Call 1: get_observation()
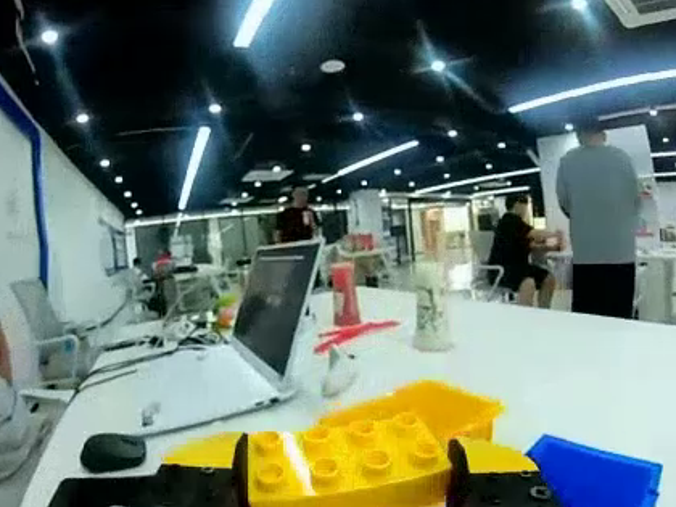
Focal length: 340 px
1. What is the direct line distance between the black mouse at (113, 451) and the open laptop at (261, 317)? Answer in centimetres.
The open laptop at (261, 317) lies at a distance from the black mouse at (113, 451) of about 39.0 centimeters.
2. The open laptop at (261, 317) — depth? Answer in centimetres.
Relative to the camera, the open laptop at (261, 317) sits at a depth of 64.5 centimeters.
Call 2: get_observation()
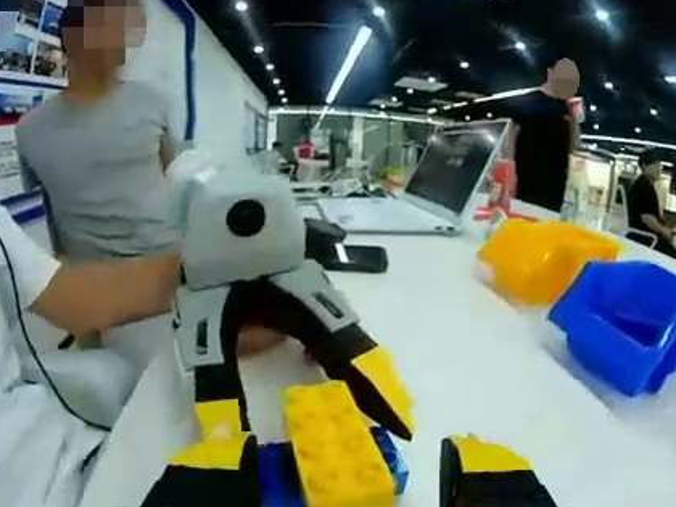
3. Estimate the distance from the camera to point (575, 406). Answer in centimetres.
The distance between the lens and point (575, 406) is 17.5 centimeters.
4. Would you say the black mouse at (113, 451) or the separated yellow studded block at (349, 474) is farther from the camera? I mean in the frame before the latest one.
Ranking the black mouse at (113, 451) and the separated yellow studded block at (349, 474) by depth, the farther comes out as the black mouse.
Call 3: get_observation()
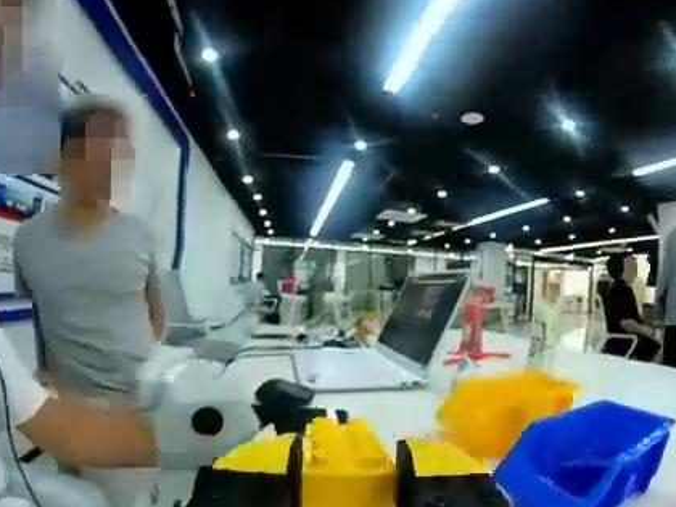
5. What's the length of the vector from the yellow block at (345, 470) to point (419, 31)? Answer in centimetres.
The estimated distance from point (419, 31) to the yellow block at (345, 470) is 238.3 centimeters.
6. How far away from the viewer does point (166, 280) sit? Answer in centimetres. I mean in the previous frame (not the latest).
Point (166, 280) appears at a camera distance of 31.5 centimeters.
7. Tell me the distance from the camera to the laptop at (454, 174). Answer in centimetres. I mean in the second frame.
In camera coordinates, the laptop at (454, 174) has a depth of 69.7 centimeters.
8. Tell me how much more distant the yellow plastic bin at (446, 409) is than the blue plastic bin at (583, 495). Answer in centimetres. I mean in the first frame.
The yellow plastic bin at (446, 409) sits deeper in the scene than the blue plastic bin at (583, 495), by 15.6 centimeters.
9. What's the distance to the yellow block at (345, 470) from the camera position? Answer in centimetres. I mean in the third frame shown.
Measured from the camera, the yellow block at (345, 470) is 8.8 centimeters away.
